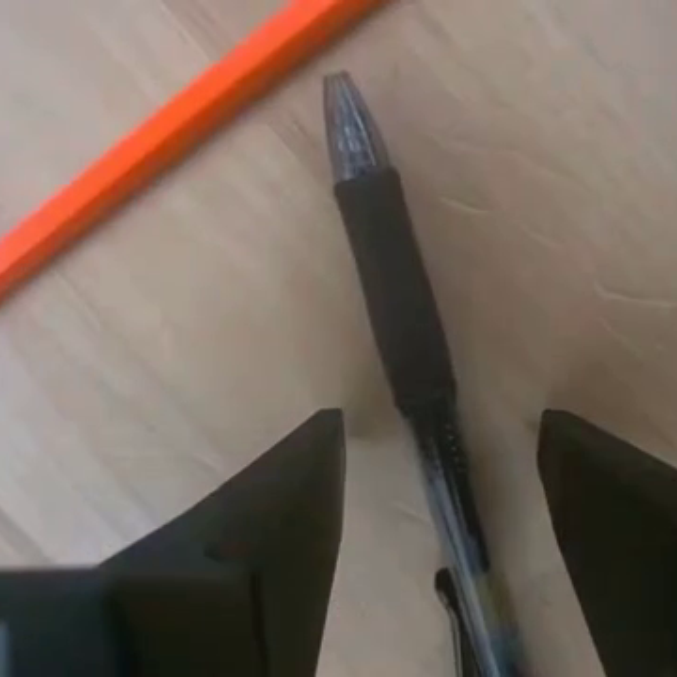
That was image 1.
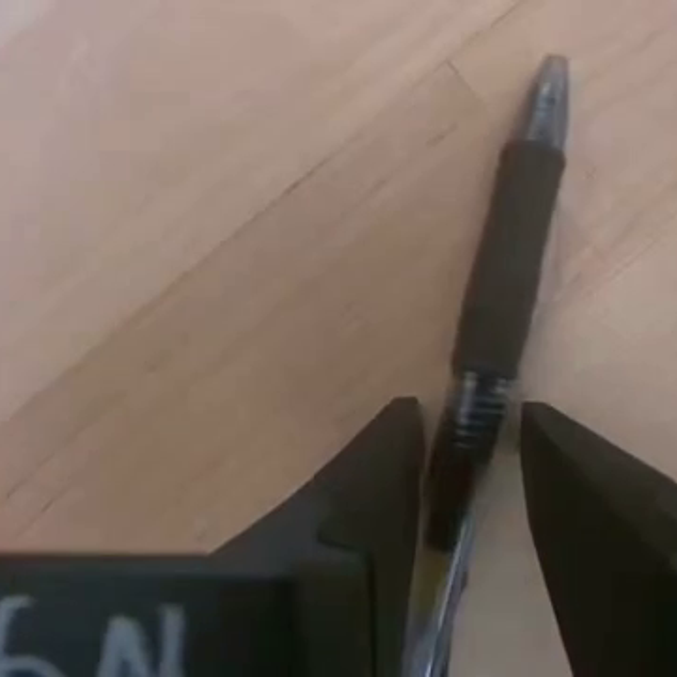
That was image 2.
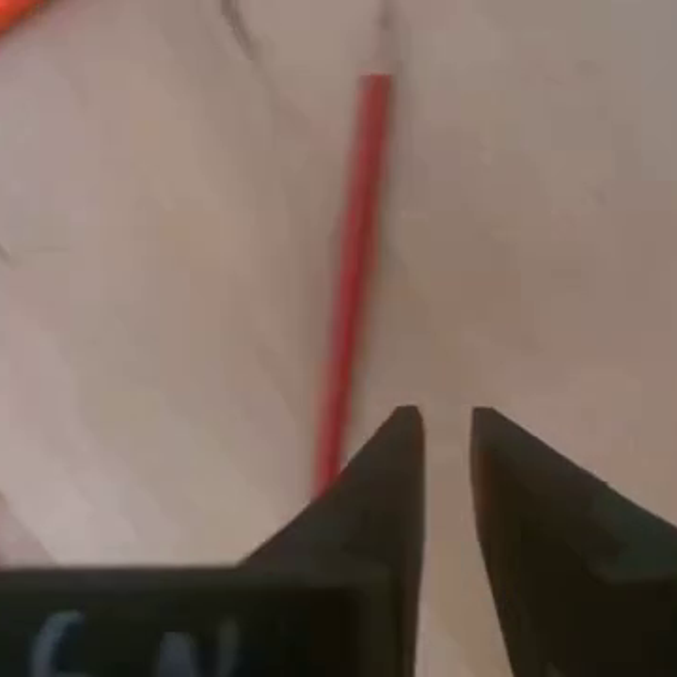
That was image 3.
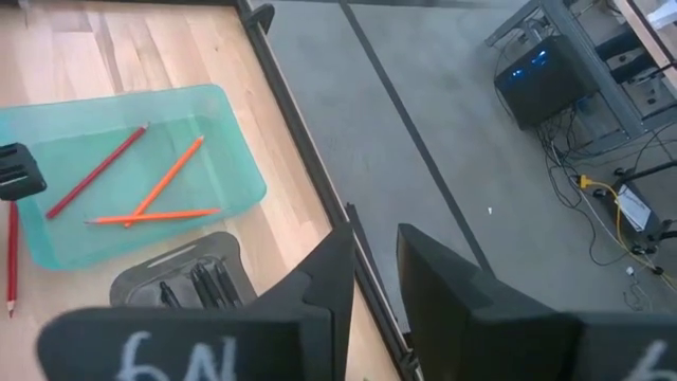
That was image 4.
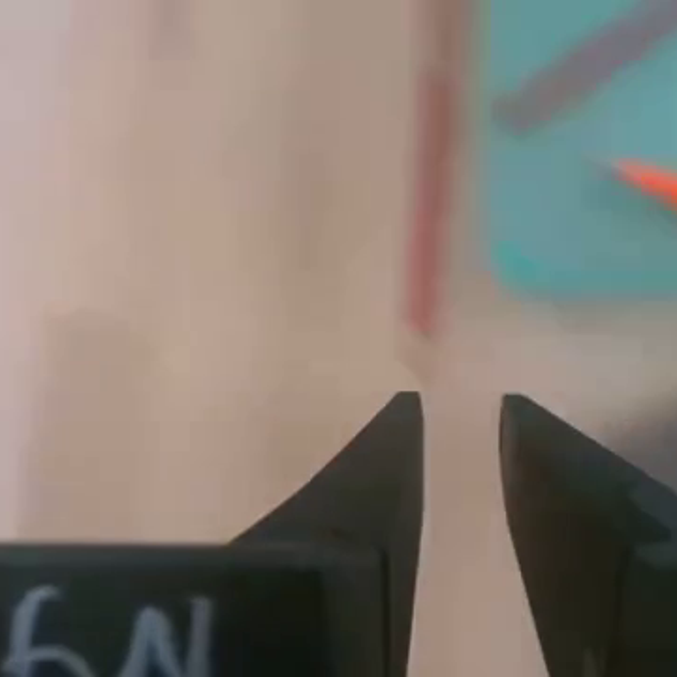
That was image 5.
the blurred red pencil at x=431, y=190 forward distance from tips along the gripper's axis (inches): 6.0
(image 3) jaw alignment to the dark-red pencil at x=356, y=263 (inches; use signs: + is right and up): -0.9, 0.7
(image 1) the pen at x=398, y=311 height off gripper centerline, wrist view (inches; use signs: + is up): 1.0
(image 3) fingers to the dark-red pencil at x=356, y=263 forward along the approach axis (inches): 2.2
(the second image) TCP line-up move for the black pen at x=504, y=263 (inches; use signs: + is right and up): 0.2, 1.3
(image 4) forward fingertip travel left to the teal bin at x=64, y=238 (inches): 10.0
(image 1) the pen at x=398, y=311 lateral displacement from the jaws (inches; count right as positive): -0.5
